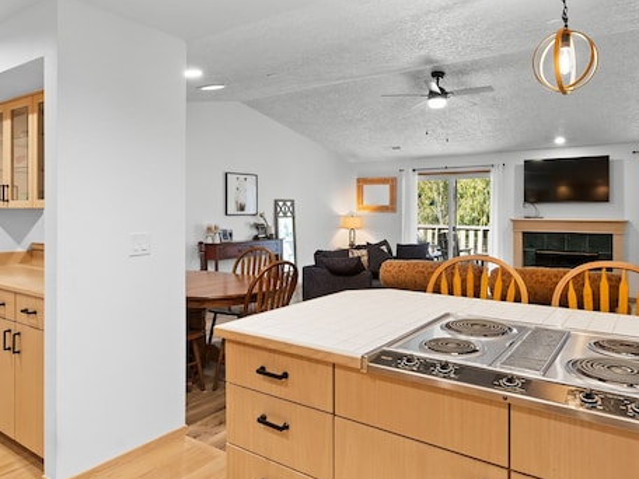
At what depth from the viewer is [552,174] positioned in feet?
23.9

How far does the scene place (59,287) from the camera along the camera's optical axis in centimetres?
234

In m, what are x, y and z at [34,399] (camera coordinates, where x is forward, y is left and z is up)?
(2.56, 1.41, -0.79)

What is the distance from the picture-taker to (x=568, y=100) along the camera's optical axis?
552 centimetres

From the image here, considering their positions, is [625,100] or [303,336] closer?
[303,336]

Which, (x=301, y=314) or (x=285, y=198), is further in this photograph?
(x=285, y=198)

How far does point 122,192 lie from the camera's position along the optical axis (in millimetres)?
2559

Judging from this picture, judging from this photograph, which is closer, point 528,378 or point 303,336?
point 528,378

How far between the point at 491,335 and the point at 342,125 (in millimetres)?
6265

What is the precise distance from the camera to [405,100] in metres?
6.08

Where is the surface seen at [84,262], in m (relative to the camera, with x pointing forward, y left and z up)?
(2.43, 1.13, -0.11)

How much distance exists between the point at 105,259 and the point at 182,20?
1.33 metres

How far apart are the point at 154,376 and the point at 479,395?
84.4 inches

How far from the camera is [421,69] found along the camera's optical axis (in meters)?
4.53

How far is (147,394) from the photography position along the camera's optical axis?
274 cm

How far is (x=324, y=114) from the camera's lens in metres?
6.99

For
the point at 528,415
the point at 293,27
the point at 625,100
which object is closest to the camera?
the point at 528,415

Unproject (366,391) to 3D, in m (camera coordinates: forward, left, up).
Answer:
(1.29, -0.13, -0.40)

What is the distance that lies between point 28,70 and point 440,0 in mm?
2238

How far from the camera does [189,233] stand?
636cm

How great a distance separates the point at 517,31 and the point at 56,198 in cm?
292

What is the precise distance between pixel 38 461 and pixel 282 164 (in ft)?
18.6

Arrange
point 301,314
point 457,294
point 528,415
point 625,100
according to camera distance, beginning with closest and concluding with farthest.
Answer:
point 528,415 < point 301,314 < point 457,294 < point 625,100
